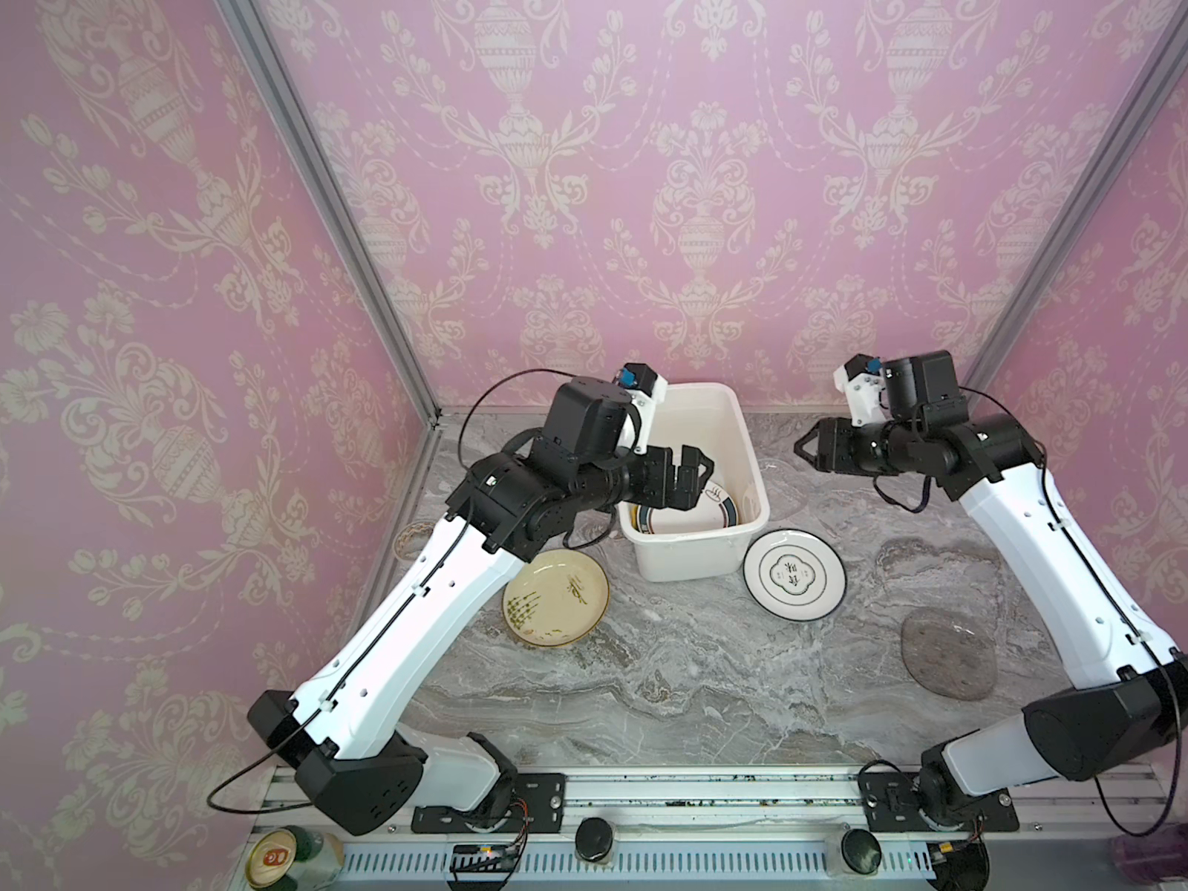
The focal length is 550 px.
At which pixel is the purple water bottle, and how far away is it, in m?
(1142, 855), 0.679 m
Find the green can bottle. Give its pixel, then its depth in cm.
(292, 857), 62.5 cm
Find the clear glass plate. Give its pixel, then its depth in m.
(949, 653), 0.890 m
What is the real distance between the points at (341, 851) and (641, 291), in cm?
96.6
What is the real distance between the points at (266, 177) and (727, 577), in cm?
92.2
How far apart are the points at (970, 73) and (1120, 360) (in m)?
0.473
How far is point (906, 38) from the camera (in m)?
0.740
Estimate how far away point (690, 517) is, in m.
1.018
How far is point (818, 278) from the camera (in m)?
1.017
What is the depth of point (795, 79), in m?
0.777
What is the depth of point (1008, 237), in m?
0.956
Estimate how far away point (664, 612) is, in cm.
94.1
